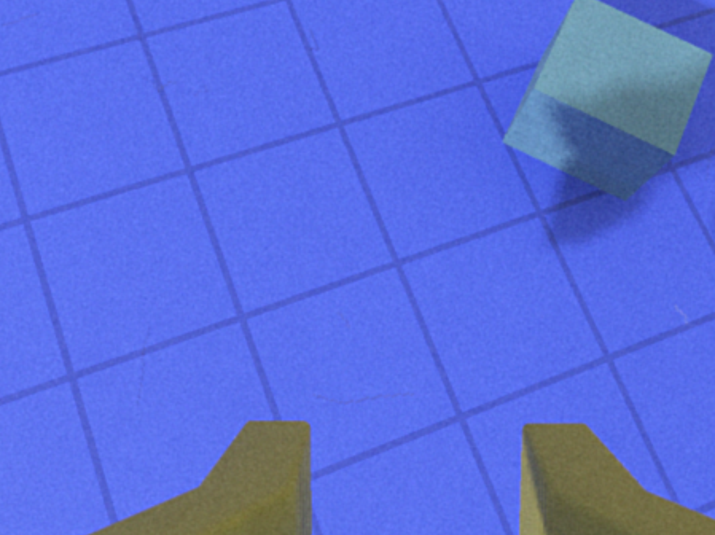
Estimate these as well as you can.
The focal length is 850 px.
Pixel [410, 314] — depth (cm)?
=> Roughly 20.8 cm.
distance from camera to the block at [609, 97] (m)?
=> Roughly 0.198 m.
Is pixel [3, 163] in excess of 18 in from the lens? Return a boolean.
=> false
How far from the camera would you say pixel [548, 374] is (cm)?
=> The depth is 20.7 cm.
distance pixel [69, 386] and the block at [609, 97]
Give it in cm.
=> My estimate is 14.1 cm.
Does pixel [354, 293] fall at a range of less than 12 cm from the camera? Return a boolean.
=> false
